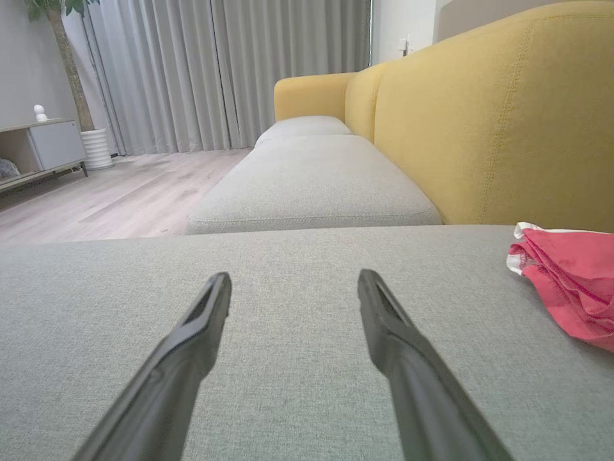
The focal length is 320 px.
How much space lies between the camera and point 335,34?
3.307 m

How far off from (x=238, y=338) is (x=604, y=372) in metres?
0.270

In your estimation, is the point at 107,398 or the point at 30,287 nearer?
the point at 107,398

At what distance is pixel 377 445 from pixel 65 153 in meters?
3.159

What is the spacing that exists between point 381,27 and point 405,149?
7.437ft

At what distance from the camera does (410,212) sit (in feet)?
2.135

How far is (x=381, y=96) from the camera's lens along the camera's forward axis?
1.432m

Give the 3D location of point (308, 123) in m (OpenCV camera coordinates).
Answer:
(0.008, -0.712, 2.183)

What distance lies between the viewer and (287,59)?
11.101 feet

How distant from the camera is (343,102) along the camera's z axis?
2.684 meters

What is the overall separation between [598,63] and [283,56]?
3.339m

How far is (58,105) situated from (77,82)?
282 millimetres

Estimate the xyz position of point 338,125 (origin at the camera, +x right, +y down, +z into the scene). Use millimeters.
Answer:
(197, -657, 2061)

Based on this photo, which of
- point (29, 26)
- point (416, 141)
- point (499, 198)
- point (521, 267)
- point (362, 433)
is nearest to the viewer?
point (362, 433)

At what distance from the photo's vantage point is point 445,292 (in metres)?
0.303

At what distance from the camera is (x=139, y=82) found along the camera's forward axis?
3452mm

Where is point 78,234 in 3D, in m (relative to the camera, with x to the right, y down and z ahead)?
(-1.140, 0.015, 1.502)

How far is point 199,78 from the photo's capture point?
135.57 inches

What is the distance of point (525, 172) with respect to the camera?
555 mm

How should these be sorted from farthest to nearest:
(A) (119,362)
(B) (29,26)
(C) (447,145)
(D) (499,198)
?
(B) (29,26) > (C) (447,145) > (D) (499,198) > (A) (119,362)

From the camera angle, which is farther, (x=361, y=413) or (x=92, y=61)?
(x=92, y=61)

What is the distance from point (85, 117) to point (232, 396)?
363.0 cm

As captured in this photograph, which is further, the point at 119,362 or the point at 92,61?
the point at 92,61
